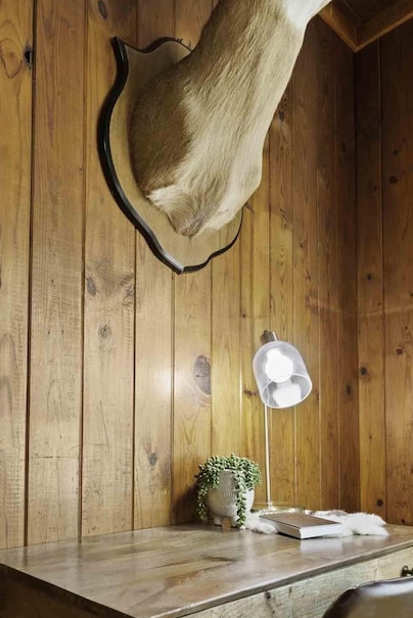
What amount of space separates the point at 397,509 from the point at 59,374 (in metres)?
1.42

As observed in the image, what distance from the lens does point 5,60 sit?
1.35 metres

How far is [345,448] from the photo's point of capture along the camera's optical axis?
2234 millimetres

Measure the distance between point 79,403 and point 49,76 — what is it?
765 millimetres

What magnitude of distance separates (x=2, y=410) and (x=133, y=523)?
447 mm

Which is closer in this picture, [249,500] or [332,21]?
[249,500]

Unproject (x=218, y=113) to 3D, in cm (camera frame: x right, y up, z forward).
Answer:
(3, 47, 148)

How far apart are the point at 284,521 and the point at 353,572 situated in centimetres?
26

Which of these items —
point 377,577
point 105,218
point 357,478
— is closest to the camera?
point 377,577

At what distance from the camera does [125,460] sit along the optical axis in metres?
1.45

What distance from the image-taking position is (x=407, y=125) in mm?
2352

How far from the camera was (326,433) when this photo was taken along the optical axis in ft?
7.05

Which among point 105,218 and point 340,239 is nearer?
point 105,218

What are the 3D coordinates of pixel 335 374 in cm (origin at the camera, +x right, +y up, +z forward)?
(48, -25, 224)

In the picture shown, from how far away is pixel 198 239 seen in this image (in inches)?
67.5

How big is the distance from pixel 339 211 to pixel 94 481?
4.91 ft

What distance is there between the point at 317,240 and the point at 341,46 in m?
0.86

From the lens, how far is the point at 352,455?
2269mm

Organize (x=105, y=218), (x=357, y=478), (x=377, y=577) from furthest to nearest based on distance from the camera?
(x=357, y=478), (x=105, y=218), (x=377, y=577)

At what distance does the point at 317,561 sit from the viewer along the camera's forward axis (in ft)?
3.70

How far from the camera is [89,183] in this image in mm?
1480

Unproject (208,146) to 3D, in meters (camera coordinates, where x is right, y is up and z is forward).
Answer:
(0.00, 0.40, 1.51)
